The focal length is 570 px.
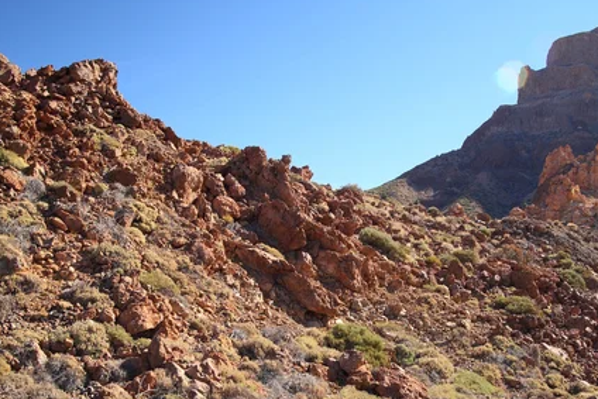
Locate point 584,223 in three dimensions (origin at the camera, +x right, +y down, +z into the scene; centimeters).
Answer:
(1934, 162, 3773)

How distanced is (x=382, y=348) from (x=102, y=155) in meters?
9.11

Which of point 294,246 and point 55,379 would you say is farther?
point 294,246

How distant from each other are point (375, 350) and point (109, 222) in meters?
6.90

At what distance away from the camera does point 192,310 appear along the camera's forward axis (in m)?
11.9

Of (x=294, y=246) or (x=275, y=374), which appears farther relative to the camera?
(x=294, y=246)

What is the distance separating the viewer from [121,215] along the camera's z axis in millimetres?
13941

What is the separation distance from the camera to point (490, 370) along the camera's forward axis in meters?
14.1

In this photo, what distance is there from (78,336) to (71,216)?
3.95 m

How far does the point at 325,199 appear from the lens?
2090cm

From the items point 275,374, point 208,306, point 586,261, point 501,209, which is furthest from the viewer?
point 501,209

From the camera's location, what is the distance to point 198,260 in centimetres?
1414

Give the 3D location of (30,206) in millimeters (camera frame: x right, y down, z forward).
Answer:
(-5759, 165, 12607)

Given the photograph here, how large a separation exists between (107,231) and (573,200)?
128ft

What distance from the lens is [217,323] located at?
12.1 metres

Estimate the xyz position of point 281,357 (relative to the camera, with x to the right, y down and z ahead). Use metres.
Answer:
(-0.35, 3.18, 11.38)

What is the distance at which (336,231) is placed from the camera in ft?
58.7

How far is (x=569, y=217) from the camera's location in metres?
39.4

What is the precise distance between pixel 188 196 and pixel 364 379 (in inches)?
316

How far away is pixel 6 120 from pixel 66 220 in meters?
3.71

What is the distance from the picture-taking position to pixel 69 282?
11.0m

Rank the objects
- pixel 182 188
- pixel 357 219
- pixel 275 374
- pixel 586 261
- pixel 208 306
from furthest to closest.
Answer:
pixel 586 261
pixel 357 219
pixel 182 188
pixel 208 306
pixel 275 374

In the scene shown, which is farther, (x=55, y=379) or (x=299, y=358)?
(x=299, y=358)
